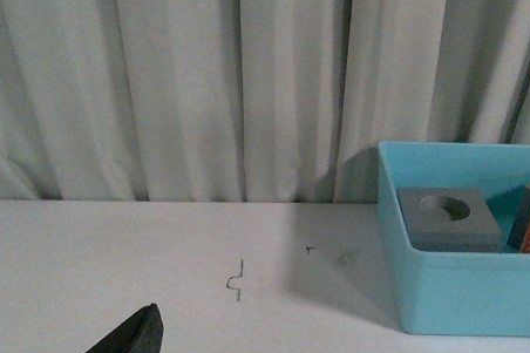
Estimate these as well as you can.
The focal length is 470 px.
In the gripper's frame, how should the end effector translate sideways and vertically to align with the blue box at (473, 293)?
To center the blue box at (473, 293) on the tool axis, the gripper moves 14 centimetres to the right and 20 centimetres down.
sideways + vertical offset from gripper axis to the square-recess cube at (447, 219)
Shift 14 centimetres to the right and 18 centimetres down.
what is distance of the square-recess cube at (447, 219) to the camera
48 centimetres or so.
